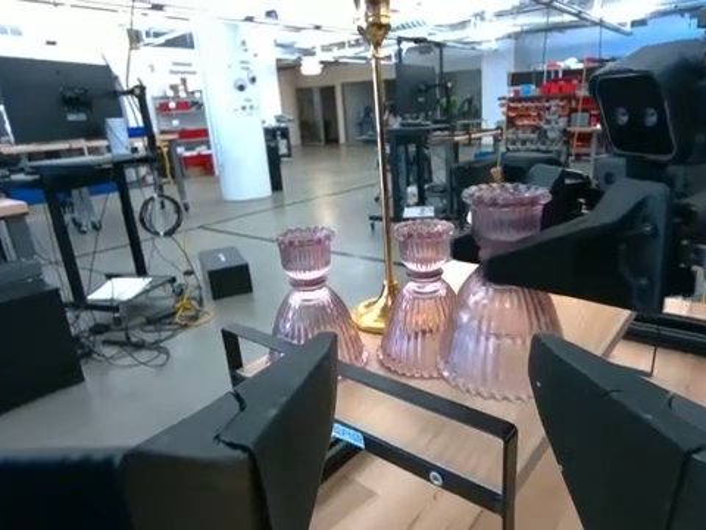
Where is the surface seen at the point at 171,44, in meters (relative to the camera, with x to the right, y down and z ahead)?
(-2.063, -2.515, 5.625)

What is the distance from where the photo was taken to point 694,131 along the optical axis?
20.0 centimetres

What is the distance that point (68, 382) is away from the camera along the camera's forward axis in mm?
2318

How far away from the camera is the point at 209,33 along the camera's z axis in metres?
5.383

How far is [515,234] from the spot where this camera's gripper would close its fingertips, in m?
0.120

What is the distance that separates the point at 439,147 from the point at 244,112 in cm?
236.1

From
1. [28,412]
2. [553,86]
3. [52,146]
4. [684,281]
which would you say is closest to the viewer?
[684,281]

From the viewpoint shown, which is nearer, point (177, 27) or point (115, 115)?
point (115, 115)

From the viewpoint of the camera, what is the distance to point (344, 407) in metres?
0.273

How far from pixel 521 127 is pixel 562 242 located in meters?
5.618

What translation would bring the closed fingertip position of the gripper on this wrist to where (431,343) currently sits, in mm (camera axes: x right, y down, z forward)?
(31, 30, 192)

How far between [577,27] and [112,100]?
4.701m

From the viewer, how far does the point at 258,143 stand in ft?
19.077

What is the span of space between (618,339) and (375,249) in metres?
3.600

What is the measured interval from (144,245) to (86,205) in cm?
160.5

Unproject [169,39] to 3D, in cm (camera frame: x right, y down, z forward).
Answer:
(-207.3, -257.3, 560.6)

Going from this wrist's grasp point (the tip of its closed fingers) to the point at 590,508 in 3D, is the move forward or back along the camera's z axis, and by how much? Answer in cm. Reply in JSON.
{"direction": "back", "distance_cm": 3.0}

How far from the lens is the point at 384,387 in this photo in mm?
234

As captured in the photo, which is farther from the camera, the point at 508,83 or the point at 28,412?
the point at 508,83

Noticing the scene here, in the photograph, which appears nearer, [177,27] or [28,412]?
[28,412]

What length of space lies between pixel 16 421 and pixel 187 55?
15.718ft

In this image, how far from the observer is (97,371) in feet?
7.922

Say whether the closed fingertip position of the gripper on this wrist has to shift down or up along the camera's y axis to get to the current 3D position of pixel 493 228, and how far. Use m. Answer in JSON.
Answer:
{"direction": "up", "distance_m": 0.036}

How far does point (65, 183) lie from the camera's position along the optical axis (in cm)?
280.2

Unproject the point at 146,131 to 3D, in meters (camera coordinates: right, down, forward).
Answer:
(-1.292, -0.838, 3.109)

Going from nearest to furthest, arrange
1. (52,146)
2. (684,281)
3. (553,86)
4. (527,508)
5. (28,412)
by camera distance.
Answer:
(684,281) < (527,508) < (28,412) < (52,146) < (553,86)

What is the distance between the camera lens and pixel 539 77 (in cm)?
519.5
